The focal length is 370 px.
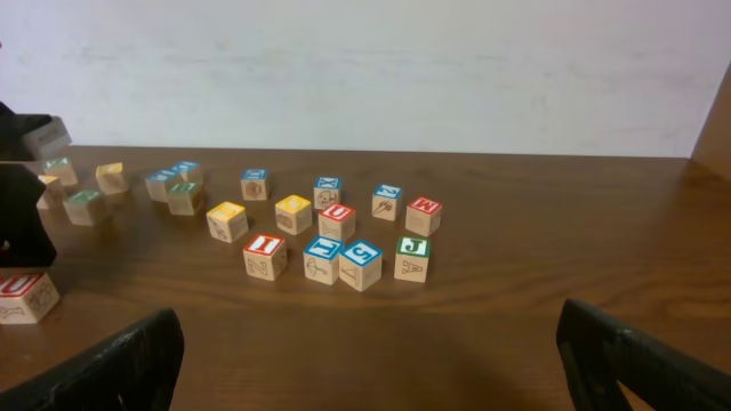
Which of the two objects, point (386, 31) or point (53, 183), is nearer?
point (53, 183)

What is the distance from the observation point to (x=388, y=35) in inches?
21.11

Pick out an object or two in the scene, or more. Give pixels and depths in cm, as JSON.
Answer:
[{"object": "red-topped cube", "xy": [23, 295], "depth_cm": 28.8}]

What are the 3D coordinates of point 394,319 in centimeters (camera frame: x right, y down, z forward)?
(2.7, 9.7, 31.1)

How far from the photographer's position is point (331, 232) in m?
0.393

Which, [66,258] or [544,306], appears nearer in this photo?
[544,306]

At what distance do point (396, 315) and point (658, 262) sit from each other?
28.6 cm

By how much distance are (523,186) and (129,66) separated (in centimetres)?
60.9

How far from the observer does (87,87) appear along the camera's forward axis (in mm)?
572

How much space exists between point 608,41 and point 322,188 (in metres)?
0.477

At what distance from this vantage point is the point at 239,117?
596 millimetres

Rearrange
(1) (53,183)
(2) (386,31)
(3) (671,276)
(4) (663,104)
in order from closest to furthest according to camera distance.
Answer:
(3) (671,276) → (1) (53,183) → (2) (386,31) → (4) (663,104)

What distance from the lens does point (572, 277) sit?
35.6cm

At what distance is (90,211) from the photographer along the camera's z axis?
0.415 m

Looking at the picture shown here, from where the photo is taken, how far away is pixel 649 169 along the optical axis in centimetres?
57.3

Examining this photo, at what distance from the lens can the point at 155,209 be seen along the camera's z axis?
0.453 metres

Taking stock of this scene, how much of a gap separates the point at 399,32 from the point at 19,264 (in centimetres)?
50.4

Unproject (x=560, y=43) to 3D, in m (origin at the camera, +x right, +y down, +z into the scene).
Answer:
(0.292, -0.236, 0.542)
